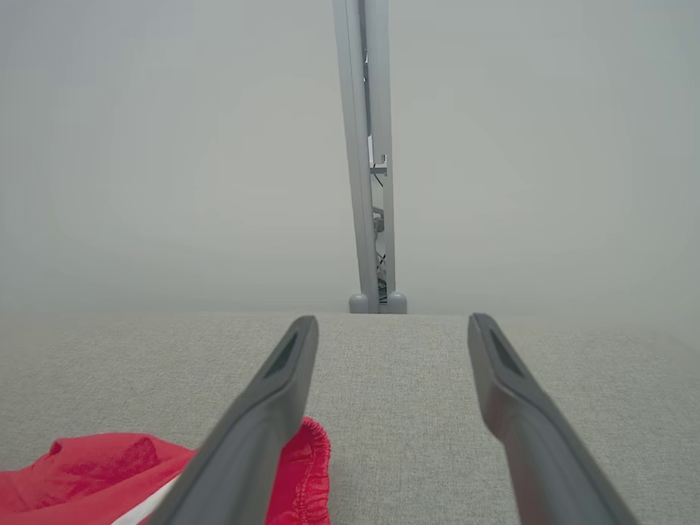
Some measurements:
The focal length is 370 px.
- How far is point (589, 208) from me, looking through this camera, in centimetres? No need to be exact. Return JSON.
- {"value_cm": 61}
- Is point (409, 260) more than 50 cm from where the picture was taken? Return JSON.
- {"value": true}
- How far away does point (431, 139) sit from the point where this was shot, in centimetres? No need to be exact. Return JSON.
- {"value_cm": 62}
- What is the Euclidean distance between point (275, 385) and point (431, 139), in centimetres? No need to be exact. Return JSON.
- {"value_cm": 60}
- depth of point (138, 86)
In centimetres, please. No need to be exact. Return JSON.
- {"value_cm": 65}
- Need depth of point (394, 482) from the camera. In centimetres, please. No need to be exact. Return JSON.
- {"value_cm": 23}
